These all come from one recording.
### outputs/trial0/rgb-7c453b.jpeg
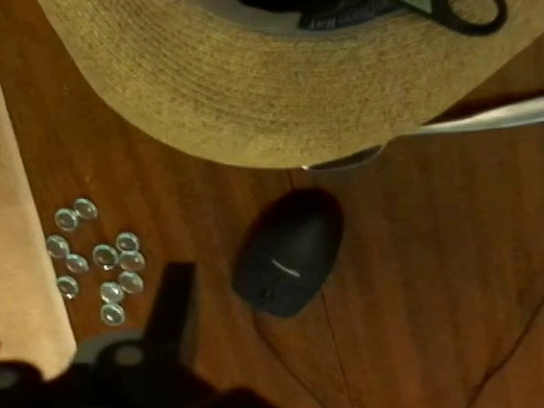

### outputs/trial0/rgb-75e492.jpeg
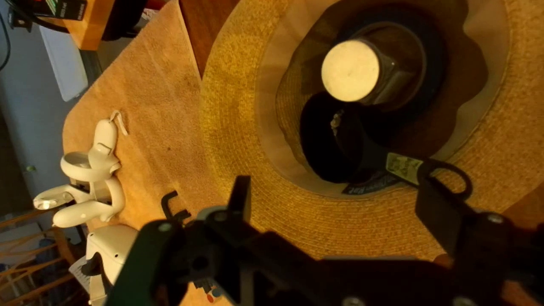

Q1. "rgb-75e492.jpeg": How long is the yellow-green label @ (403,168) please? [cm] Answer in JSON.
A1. {"answer_cm": 2}

